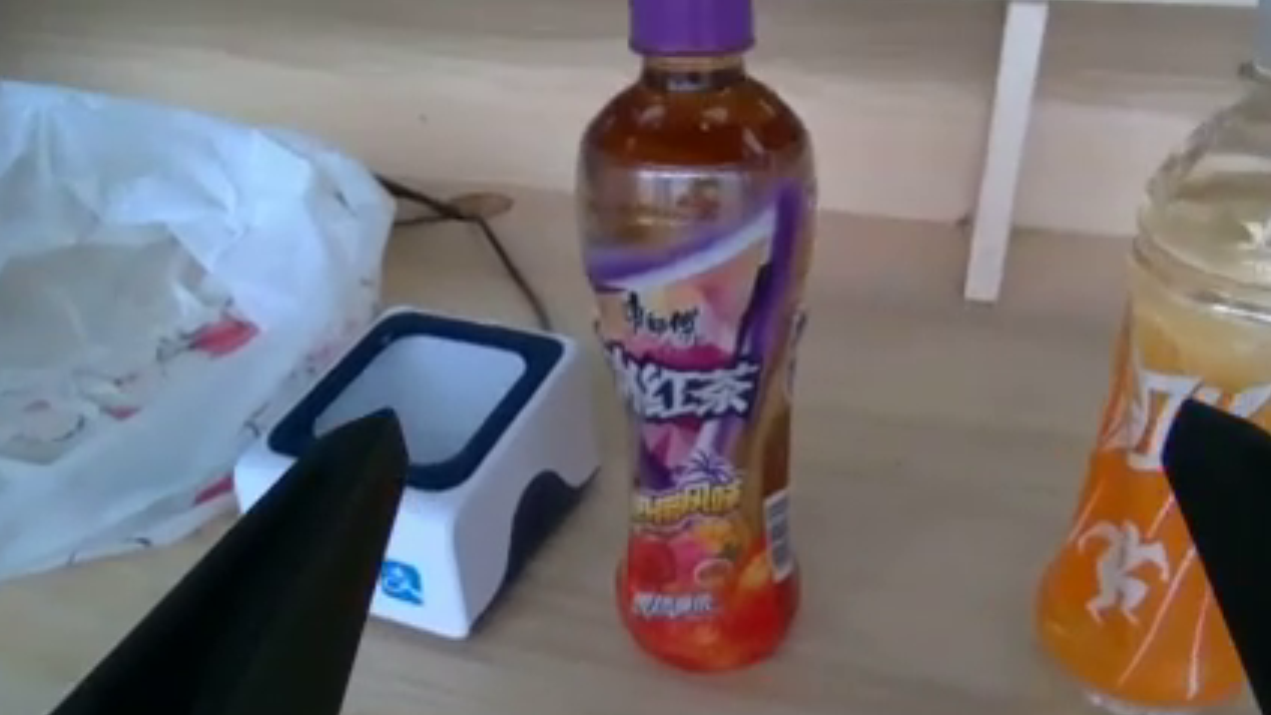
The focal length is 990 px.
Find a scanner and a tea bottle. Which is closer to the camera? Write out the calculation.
Scanner: at (440, 464), depth: about 34.0 cm
Tea bottle: at (704, 328), depth: about 25.6 cm
Depths: 25.6 < 34.0
Answer: tea bottle
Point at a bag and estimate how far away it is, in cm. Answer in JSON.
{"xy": [34, 328], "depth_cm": 55.0}
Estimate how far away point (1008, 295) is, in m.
0.555
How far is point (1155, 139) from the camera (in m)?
0.571
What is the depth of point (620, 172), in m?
0.234
